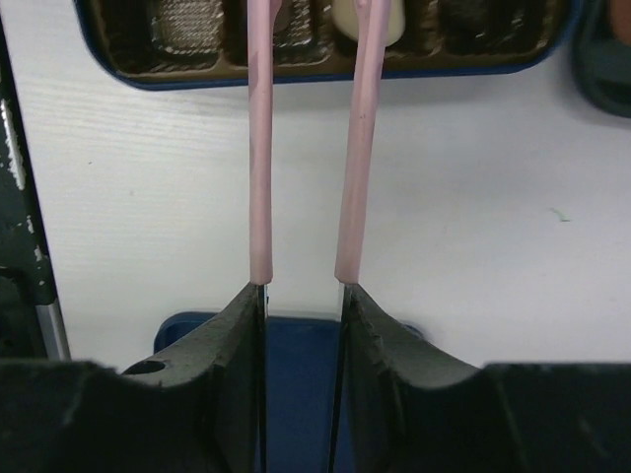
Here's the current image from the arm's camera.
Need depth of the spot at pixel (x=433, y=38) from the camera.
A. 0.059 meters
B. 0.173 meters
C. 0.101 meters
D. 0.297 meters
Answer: B. 0.173 meters
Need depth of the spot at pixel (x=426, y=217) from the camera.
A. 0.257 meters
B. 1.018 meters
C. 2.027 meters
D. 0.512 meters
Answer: A. 0.257 meters
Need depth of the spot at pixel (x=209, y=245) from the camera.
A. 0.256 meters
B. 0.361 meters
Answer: A. 0.256 meters
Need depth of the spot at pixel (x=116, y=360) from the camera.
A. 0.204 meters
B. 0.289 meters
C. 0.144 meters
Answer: B. 0.289 meters
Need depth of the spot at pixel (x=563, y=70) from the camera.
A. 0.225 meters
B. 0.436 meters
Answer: A. 0.225 meters
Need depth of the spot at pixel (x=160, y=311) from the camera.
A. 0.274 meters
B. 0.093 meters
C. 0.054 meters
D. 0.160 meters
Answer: A. 0.274 meters
